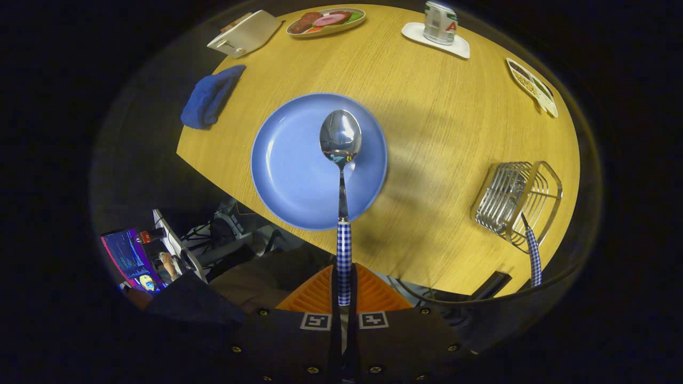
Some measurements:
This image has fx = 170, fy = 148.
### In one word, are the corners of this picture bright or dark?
dark

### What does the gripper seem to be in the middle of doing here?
moving a spoon over a plate

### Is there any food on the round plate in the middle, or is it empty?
The round plate has no food on it.

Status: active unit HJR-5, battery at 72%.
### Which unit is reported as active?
unit HJR-5

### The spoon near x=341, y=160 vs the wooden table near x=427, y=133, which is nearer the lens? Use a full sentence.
In the comparison between the spoon near x=341, y=160 and the wooden table near x=427, y=133, the closer to the camera is the spoon.

